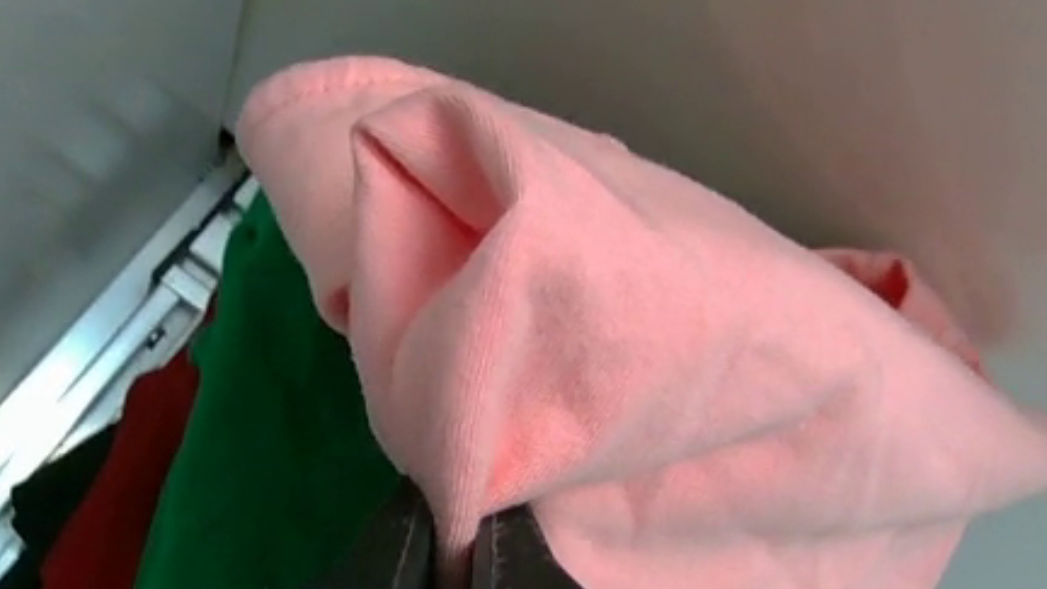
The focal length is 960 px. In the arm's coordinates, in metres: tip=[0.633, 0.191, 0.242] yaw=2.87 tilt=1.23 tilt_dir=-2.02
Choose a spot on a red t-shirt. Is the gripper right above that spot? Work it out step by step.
Red t-shirt: at (103, 534)
Where the gripper would land: (461, 501)
Gap right in the image ≈ -0.043 m
Gap up in the image ≈ 0.020 m, ignoring height (the point only appears below the landing spot because of the viewpoint)
Image right, in the arm's axes = (cos(yaw), sin(yaw)) = (cos(2.87), sin(2.87)) = (-0.963, 0.268)
Image up, in the arm's axes = (-sin(yaw), cos(yaw)) = (-0.268, -0.963)
Move = gap right · image right + gap up · image up = -0.043 · (-0.963, 0.268) + 0.020 · (-0.268, -0.963) = (0.036, -0.031) m
Goal = tip + move = (0.633, 0.191) + (0.036, -0.031) = (0.669, 0.160) m
Distance to move = √(0.036² + (-0.031)²) = 0.048 m
Lined up (within 0.02 m)? 0.048 ≥ 0.02, so no
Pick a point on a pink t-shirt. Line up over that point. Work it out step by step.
Pink t-shirt: at (660, 384)
Where the gripper would land: (461, 501)
Gap right in the image ≈ 0.020 m
Gap up in the image ≈ 0.014 m
Image right, in the arm's axes = (cos(yaw), sin(yaw)) = (cos(2.87), sin(2.87)) = (-0.963, 0.268)
Image up, in the arm's axes = (-sin(yaw), cos(yaw)) = (-0.268, -0.963)
Move = gap right · image right + gap up · image up = 0.020 · (-0.963, 0.268) + 0.014 · (-0.268, -0.963) = (-0.023, -0.008) m
Goal = tip + move = (0.633, 0.191) + (-0.023, -0.008) = (0.610, 0.183) m
Distance to move = √((-0.023)² + (-0.008)²) = 0.024 m
Lined up already (within 0.02 m)? 0.024 ≥ 0.02, so no
